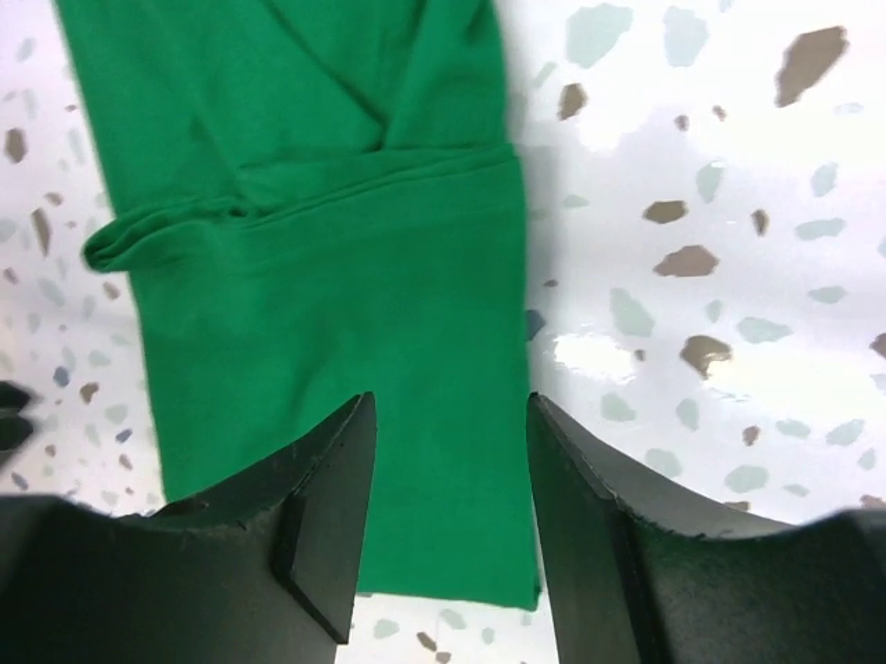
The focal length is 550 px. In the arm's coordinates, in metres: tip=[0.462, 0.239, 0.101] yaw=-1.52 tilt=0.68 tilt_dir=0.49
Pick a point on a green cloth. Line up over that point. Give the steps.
Green cloth: pixel (314, 234)
Going straight down, the gripper lands at: (514, 334)
Gap right in the picture ≈ -0.076 m
Gap up in the picture ≈ 0.040 m
Picture right, in the arm's axes = (cos(yaw), sin(yaw)) = (cos(-1.52), sin(-1.52)) = (0.051, -0.999)
Picture up, in the arm's axes = (-sin(yaw), cos(yaw)) = (0.999, 0.051)
Move = gap right × picture right + gap up × picture up = -0.076 × (0.051, -0.999) + 0.040 × (0.999, 0.051) = (0.036, 0.078) m
New position = tip + move = (0.462, 0.239) + (0.036, 0.078) = (0.498, 0.317) m
Length of the move = √(0.036² + 0.078²) = 0.086 m
Already lined up (within 0.02 m)? 0.086 ≥ 0.02, so no
